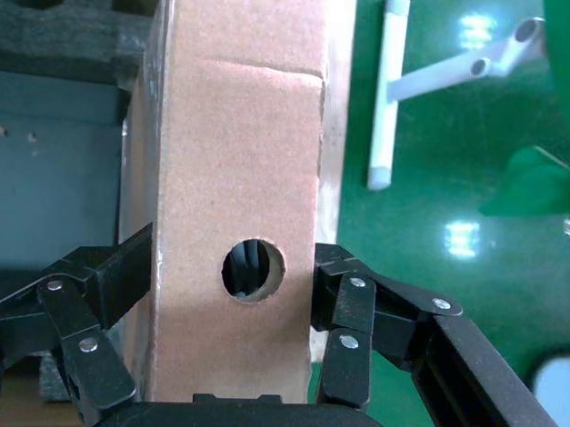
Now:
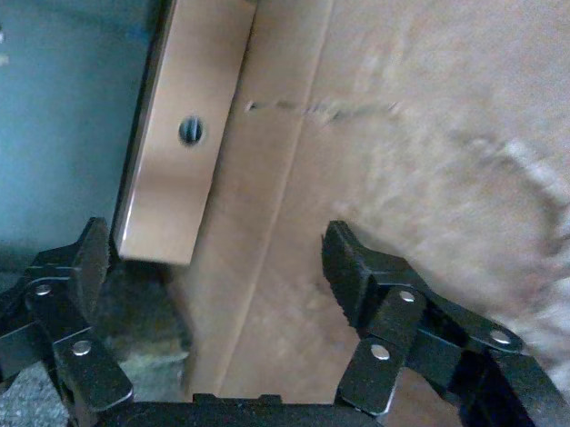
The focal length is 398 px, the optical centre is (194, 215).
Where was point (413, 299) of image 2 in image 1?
on the gripper
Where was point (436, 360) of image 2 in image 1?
on the gripper
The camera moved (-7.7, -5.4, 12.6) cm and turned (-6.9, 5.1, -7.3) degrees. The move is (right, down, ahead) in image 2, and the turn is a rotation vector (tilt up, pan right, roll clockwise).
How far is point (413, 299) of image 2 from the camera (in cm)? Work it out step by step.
In image 1: it moves with the camera, so can't triangulate
Estimated depth ≈ 10.5 cm
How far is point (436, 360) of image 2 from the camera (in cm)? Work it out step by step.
In image 1: it moves with the camera, so can't triangulate
Estimated depth ≈ 10.0 cm
